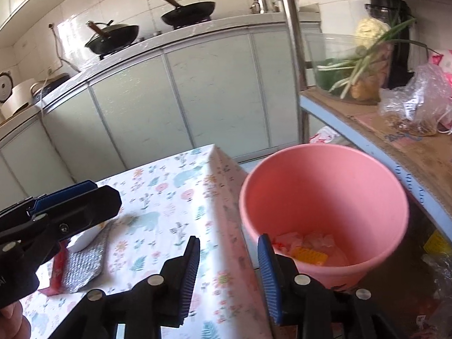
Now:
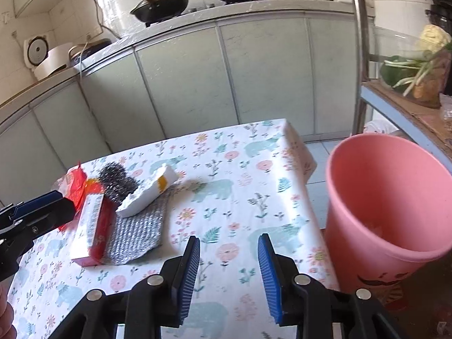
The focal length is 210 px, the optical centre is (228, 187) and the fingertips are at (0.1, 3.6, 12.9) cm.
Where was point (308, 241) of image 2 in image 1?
[214, 265]
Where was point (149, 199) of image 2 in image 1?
[93, 235]
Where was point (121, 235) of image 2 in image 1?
[73, 267]
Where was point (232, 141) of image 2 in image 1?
[163, 173]
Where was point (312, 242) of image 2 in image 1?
[218, 266]
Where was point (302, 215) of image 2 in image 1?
[211, 241]
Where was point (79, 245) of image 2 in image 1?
[44, 278]
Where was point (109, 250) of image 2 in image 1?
[64, 280]
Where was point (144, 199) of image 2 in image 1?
[88, 234]
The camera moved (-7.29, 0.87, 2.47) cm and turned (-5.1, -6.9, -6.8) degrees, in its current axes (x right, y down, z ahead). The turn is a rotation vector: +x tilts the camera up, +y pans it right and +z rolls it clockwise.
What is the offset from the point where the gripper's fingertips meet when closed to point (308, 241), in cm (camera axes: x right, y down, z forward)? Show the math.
In image 1: (214, 265)
Lens distortion: too large to triangulate
Depth ≈ 18.4 cm
Right of the camera ≈ 7.6 cm
Down from the camera ≈ 5.1 cm
Offset = (right, down, depth) − fingertips = (7.6, 5.1, 18.4) − (0.1, 3.6, 12.9) = (7.5, 1.5, 5.5) cm
If I closed now, would that point be between the fingertips? no
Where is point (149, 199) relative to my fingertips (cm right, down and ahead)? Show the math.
In image 1: (93, 235)
Lens distortion: too large to triangulate
Depth ≈ 26.4 cm
Right of the camera ≈ -10.3 cm
Down from the camera ≈ 1.6 cm
Offset = (right, down, depth) − fingertips = (-10.3, 1.6, 26.4) − (0.1, 3.6, 12.9) = (-10.4, -2.0, 13.5) cm
If I closed now, would that point be between the fingertips? no
